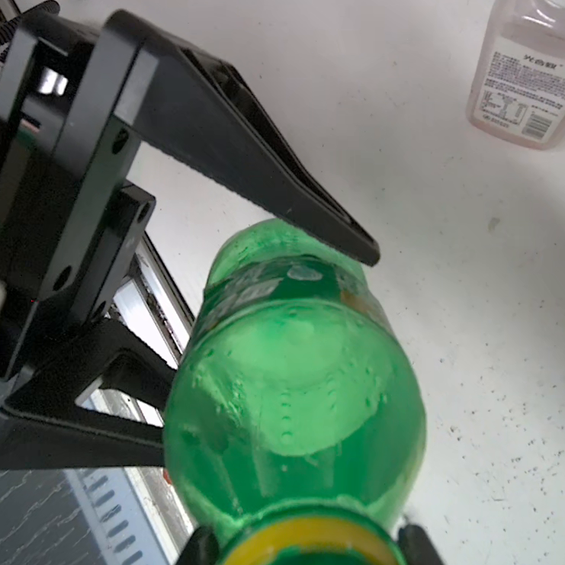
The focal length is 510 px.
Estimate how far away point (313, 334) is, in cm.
10.8
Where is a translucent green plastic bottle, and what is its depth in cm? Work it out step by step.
Pixel: (293, 414)
Endpoints: (169, 472), (415, 472)
Apparent span = 415 - 169 = 246 px
Physical span ~ 5.0 cm
Distance from the camera = focal length * physical span / apparent span = 510 * 5.0 / 246 = 10.4 cm
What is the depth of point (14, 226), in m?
0.127
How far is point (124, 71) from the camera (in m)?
0.113
